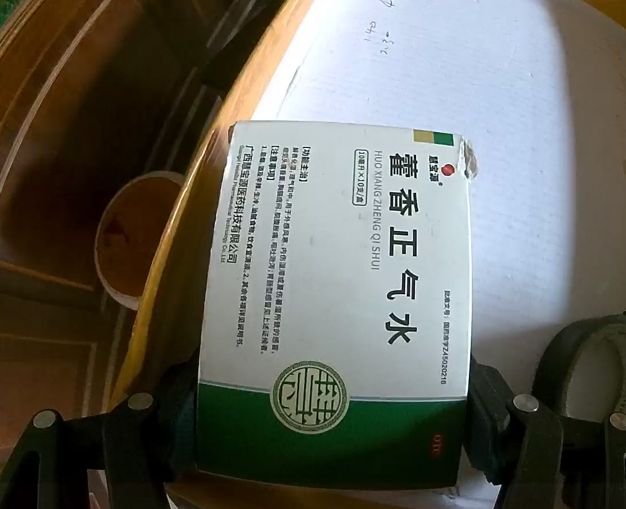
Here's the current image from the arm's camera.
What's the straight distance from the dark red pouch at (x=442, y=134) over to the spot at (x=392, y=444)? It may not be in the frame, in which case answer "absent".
absent

